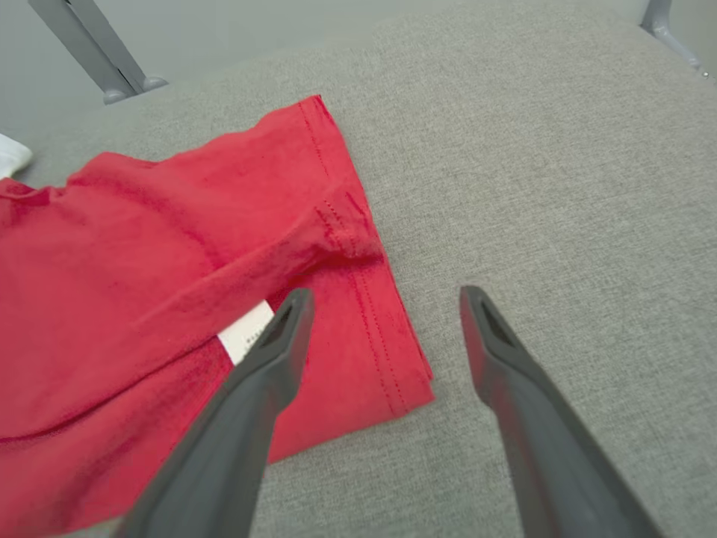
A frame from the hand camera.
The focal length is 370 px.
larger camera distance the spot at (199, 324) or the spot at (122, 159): spot at (122, 159)
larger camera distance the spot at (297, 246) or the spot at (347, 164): spot at (347, 164)
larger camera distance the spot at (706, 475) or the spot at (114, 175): spot at (114, 175)
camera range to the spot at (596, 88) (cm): 23.1
